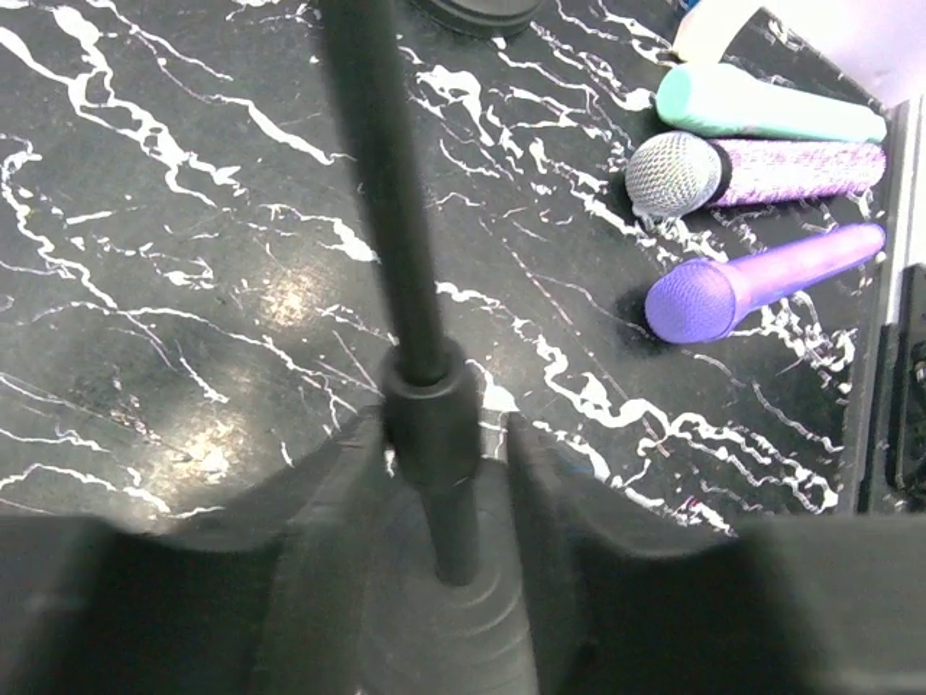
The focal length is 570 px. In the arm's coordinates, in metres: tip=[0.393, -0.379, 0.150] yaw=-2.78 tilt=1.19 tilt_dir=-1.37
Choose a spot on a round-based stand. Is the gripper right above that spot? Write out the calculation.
Round-based stand: at (410, 655)
Where the gripper would land: (445, 421)
Error right in the image ≈ 0.022 m (measured in the arm's xy plane; from this camera angle, the point appears left of the landing spot)
Error up in the image ≈ -0.076 m
Image right, in the arm's axes = (cos(yaw), sin(yaw)) = (cos(-2.78), sin(-2.78)) = (-0.935, -0.354)
Image up, in the arm's axes = (-sin(yaw), cos(yaw)) = (0.354, -0.935)
Move = error right × image right + error up × image up = 0.022 × (-0.935, -0.354) + (-0.076) × (0.354, -0.935) = (-0.047, 0.063) m
Target = tip + move = (0.393, -0.379) + (-0.047, 0.063) = (0.346, -0.316) m
Length of the move = √((-0.047)² + 0.063²) = 0.079 m
Lined up (within 0.02 m)? 0.079 ≥ 0.02, so no
